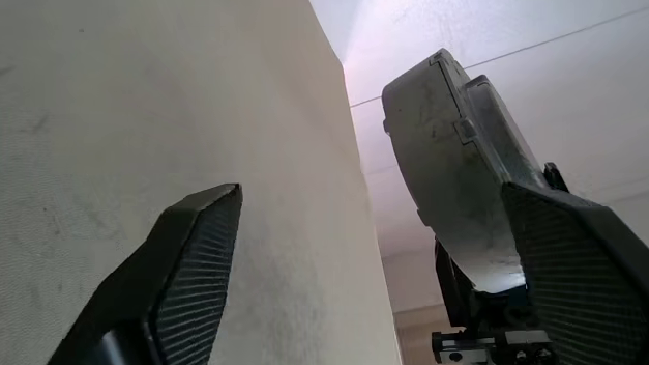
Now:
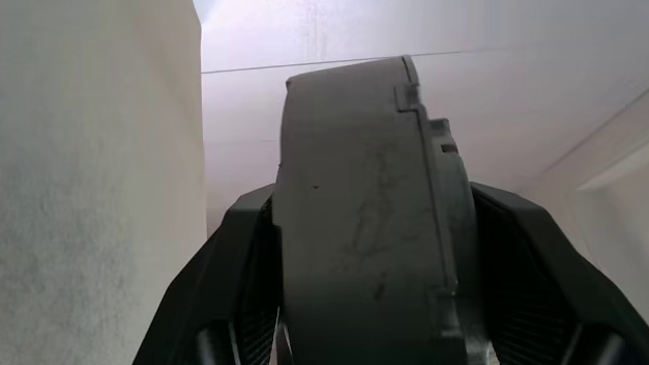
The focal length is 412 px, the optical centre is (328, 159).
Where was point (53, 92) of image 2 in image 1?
[240, 159]
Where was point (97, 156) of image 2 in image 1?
[279, 203]
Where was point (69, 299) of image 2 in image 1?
[278, 324]
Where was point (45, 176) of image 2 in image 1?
[245, 227]
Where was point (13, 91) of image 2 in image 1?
[215, 165]
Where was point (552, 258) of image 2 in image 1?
on the gripper
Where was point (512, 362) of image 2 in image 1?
on the gripper
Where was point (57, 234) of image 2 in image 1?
[261, 272]
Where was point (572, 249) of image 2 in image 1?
on the gripper
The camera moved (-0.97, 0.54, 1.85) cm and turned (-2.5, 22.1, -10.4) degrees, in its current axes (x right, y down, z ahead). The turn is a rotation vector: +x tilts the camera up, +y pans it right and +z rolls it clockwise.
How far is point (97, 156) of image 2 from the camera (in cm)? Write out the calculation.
Match in image 1: (279, 203)
Lens distortion: small
Without the rotation = (279, 203) rotated by (2.5, -22.1, 10.4) degrees = (95, 163)
Parallax in y = 163 - 156 = 7 px, too small to triangulate
Depth ≈ 29.6 cm
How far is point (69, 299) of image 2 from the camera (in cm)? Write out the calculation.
Match in image 1: (278, 324)
Lens distortion: small
Without the rotation = (278, 324) rotated by (2.5, -22.1, 10.4) degrees = (69, 297)
Parallax in y = 297 - 299 = -2 px, too small to triangulate
Depth ≈ 23.4 cm
